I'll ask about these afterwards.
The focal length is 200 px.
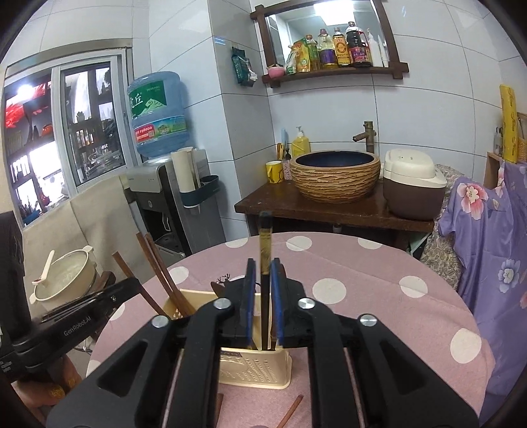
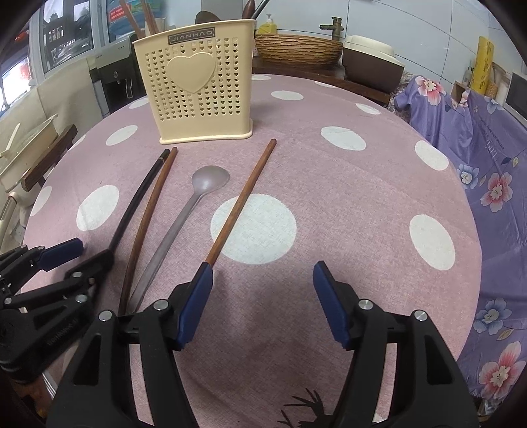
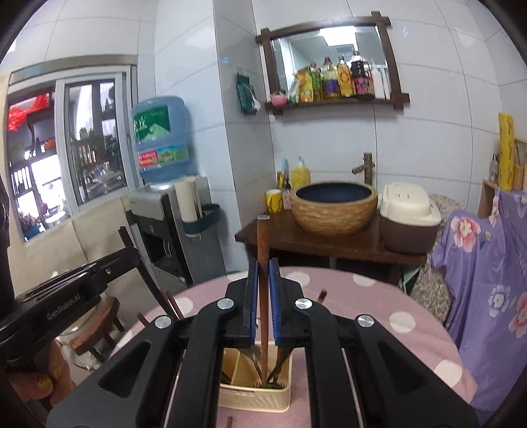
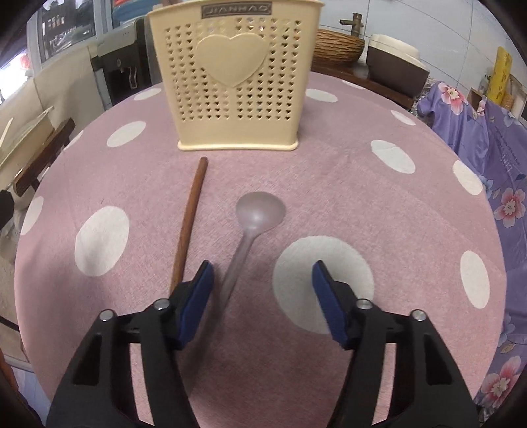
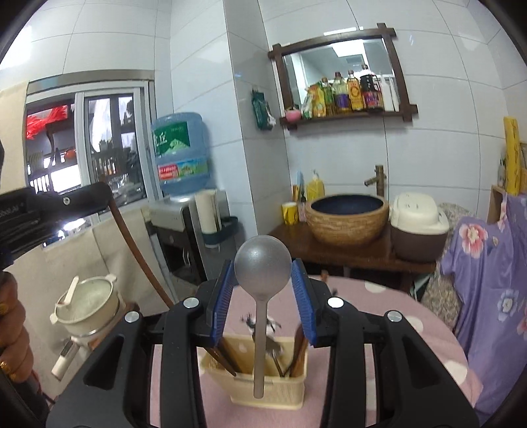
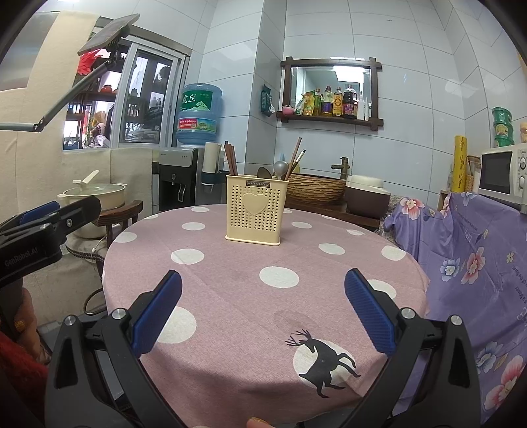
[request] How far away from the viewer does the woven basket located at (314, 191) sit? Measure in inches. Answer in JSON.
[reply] {"estimate_in": 40.1}
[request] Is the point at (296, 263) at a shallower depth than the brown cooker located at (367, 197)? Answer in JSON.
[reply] {"estimate": true}
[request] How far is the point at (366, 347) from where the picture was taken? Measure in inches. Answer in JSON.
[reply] {"estimate_in": 7.1}
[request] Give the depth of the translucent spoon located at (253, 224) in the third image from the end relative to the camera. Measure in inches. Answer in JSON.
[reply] {"estimate_in": 5.9}
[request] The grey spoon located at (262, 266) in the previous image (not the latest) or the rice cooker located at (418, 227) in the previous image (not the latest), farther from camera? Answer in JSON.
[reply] {"estimate": "rice cooker"}
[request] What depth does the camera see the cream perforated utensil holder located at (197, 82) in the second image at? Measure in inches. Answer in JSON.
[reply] {"estimate_in": 7.4}
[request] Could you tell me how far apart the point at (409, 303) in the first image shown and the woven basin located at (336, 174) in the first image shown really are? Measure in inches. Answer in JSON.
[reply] {"estimate_in": 18.5}
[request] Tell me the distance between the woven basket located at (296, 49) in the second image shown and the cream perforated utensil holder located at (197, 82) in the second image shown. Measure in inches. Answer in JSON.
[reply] {"estimate_in": 24.6}
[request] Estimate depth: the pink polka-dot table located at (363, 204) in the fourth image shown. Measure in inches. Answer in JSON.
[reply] {"estimate_in": 6.5}
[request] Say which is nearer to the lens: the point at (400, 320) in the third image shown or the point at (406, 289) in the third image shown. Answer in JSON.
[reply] {"estimate": "point at (400, 320) in the third image shown"}
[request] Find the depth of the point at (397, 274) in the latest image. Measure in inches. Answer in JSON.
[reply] {"estimate_in": 14.0}
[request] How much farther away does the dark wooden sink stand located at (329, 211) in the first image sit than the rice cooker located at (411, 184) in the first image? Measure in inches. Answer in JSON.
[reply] {"estimate_in": 8.9}
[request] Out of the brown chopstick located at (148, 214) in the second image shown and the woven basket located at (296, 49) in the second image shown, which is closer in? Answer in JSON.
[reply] {"estimate": "brown chopstick"}
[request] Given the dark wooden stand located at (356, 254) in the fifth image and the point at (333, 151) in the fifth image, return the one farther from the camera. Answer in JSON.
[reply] {"estimate": "point at (333, 151) in the fifth image"}
